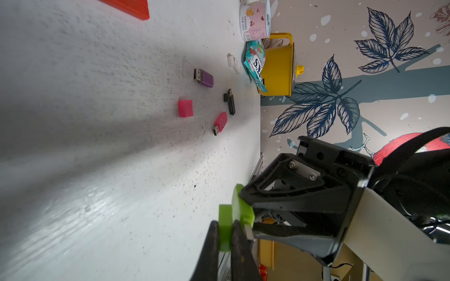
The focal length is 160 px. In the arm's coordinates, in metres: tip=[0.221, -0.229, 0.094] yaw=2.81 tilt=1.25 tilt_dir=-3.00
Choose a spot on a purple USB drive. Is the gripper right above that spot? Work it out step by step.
Purple USB drive: at (205, 79)
Spot straight below the gripper: (127, 205)
Offset right in the picture ≈ 0.108 m
Offset up in the picture ≈ 0.123 m
Picture right, in the arm's axes = (cos(yaw), sin(yaw)) = (cos(2.81), sin(2.81)) = (-0.946, 0.326)
Picture up, in the arm's axes = (-sin(yaw), cos(yaw)) = (-0.326, -0.946)
Move = offset right × picture right + offset up × picture up = 0.108 × (-0.946, 0.326) + 0.123 × (-0.326, -0.946) = (-0.142, -0.081) m
Target = tip + move = (0.221, -0.229) + (-0.142, -0.081) = (0.079, -0.310) m
Length of the move = √((-0.142)² + (-0.081)²) = 0.163 m
Lined up (within 0.02 m)? 0.163 ≥ 0.02, so no
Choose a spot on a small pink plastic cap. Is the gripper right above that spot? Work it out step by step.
Small pink plastic cap: at (185, 104)
Spot straight below the gripper: (127, 205)
Offset right in the picture ≈ 0.062 m
Offset up in the picture ≈ 0.083 m
Picture right, in the arm's axes = (cos(yaw), sin(yaw)) = (cos(2.81), sin(2.81)) = (-0.946, 0.326)
Picture up, in the arm's axes = (-sin(yaw), cos(yaw)) = (-0.326, -0.946)
Move = offset right × picture right + offset up × picture up = 0.062 × (-0.946, 0.326) + 0.083 × (-0.326, -0.946) = (-0.086, -0.058) m
Target = tip + move = (0.221, -0.229) + (-0.086, -0.058) = (0.135, -0.287) m
Length of the move = √((-0.086)² + (-0.058)²) = 0.104 m
Lined up (within 0.02 m)? 0.104 ≥ 0.02, so no
